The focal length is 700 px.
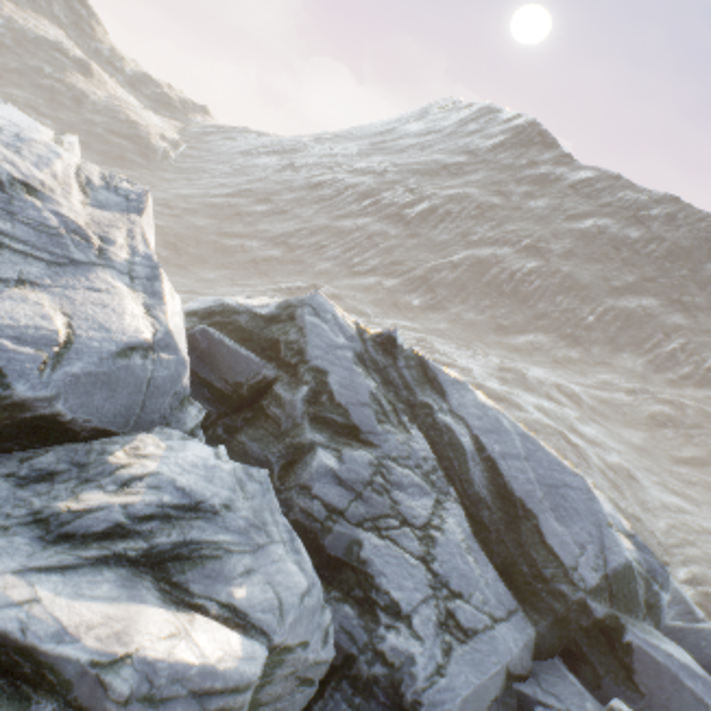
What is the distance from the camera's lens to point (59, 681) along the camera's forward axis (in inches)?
384

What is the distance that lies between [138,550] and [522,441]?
13.0 metres

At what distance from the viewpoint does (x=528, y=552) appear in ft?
64.8

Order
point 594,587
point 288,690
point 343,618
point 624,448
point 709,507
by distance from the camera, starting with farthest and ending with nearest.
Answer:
point 624,448, point 709,507, point 594,587, point 343,618, point 288,690

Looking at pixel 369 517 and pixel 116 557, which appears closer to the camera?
pixel 116 557

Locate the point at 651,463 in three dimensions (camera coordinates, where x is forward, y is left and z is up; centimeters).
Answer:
(6005, -2336, -805)

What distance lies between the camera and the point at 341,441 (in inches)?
735

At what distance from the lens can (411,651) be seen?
50.2ft

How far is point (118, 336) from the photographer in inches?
572

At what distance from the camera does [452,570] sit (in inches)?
677

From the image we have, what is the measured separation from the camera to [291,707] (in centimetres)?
1398

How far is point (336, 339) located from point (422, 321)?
2380 inches

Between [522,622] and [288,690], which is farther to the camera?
[522,622]

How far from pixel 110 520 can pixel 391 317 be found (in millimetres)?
67529

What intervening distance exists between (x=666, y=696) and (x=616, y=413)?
52.1 meters

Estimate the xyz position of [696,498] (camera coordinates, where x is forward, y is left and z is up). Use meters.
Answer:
(56.48, -25.08, -10.01)

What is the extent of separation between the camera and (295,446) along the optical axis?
730 inches

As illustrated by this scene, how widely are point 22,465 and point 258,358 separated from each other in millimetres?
8221

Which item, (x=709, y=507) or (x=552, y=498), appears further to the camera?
(x=709, y=507)

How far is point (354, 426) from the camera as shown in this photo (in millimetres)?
18974

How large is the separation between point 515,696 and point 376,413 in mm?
7110

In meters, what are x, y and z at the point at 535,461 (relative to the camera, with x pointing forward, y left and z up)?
(21.66, -5.16, -2.90)

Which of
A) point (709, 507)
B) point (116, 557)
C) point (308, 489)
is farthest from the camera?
point (709, 507)
